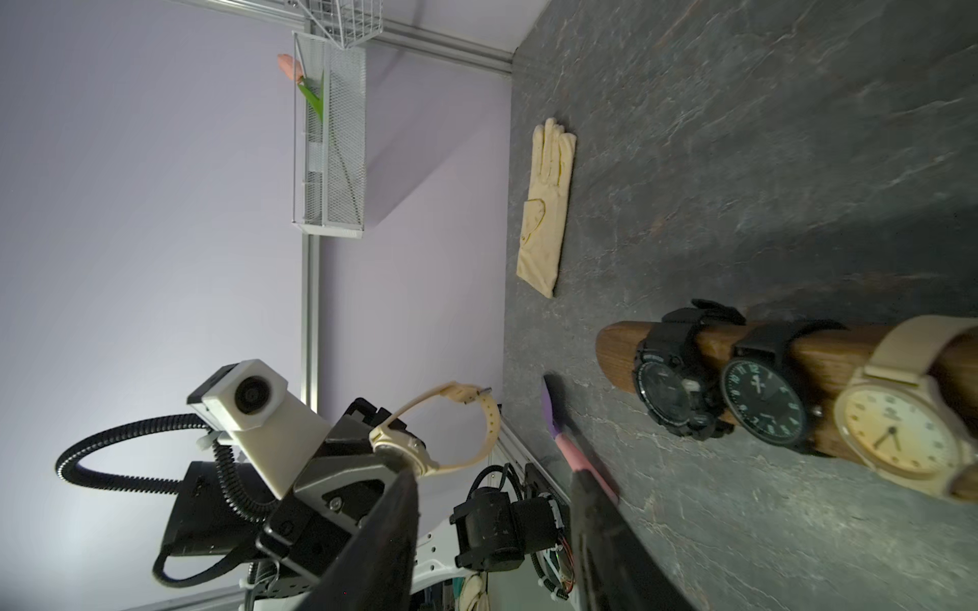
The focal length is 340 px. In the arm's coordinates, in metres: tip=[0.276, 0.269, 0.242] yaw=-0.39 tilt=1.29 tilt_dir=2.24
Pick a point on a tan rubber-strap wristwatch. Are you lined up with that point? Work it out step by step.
Tan rubber-strap wristwatch: pixel (419, 459)
Where the gripper would land if lowered straight down: (838, 432)
Gap right in the image ≈ -0.106 m
Gap up in the image ≈ -0.033 m
Image right, in the arm's axes = (cos(yaw), sin(yaw)) = (cos(-0.39), sin(-0.39)) = (0.925, -0.380)
Image up, in the arm's axes = (-sin(yaw), cos(yaw)) = (0.380, 0.925)
Move = gap right · image right + gap up · image up = -0.106 · (0.925, -0.380) + (-0.033) · (0.380, 0.925) = (-0.111, 0.010) m
New position = tip + move = (0.276, 0.269) + (-0.111, 0.010) = (0.165, 0.279) m
Length of the move = √((-0.111)² + 0.010²) = 0.111 m
Lined up (within 0.02 m)? 0.111 ≥ 0.02, so no
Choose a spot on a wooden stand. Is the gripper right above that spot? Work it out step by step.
Wooden stand: pixel (830, 353)
Where the gripper would land if lowered straight down: (838, 432)
Gap right in the image ≈ 0.000 m
Gap up in the image ≈ 0.030 m
Image right, in the arm's axes = (cos(yaw), sin(yaw)) = (cos(-0.39), sin(-0.39)) = (0.925, -0.380)
Image up, in the arm's axes = (-sin(yaw), cos(yaw)) = (0.380, 0.925)
Move = gap right · image right + gap up · image up = 0.000 · (0.925, -0.380) + 0.030 · (0.380, 0.925) = (0.011, 0.028) m
New position = tip + move = (0.276, 0.269) + (0.011, 0.028) = (0.287, 0.297) m
Length of the move = √(0.011² + 0.028²) = 0.030 m
Lined up (within 0.02 m)? 0.030 ≥ 0.02, so no
